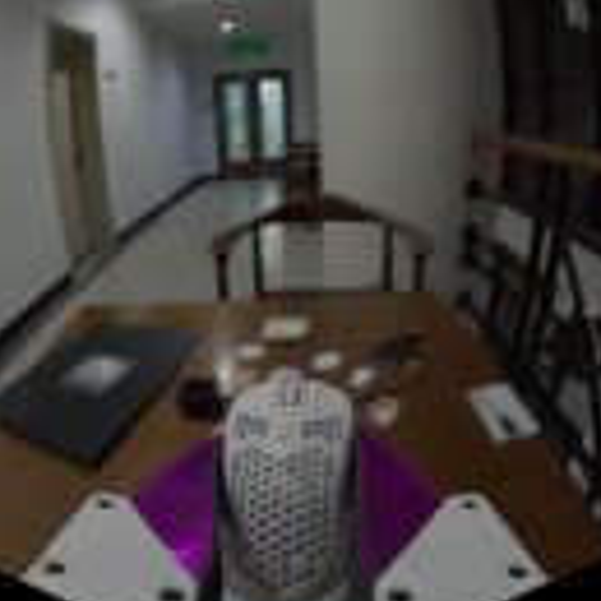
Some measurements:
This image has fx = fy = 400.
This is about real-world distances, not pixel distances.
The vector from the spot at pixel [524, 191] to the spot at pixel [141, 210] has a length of 513 cm.
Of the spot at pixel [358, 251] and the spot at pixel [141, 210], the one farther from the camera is the spot at pixel [141, 210].
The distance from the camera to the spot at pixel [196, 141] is 659 cm.
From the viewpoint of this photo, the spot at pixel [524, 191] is 498 cm away.
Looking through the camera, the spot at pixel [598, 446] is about 74 cm away.
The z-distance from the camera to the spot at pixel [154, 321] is 70 cm.
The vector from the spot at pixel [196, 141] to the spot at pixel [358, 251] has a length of 582 cm.
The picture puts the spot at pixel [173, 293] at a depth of 280 cm.
